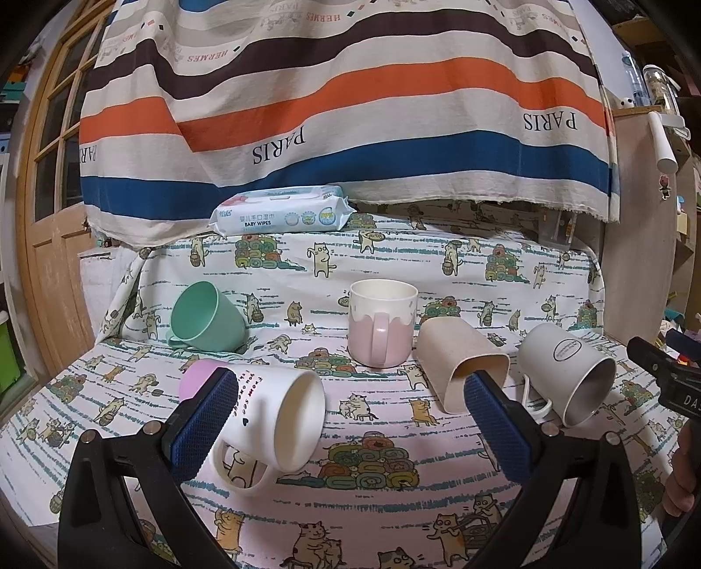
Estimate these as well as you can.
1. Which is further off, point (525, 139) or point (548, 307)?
point (548, 307)
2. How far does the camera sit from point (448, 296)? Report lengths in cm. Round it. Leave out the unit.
42
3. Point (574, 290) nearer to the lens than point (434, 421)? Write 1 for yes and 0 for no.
0
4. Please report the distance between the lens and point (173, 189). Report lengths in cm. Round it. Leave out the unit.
34
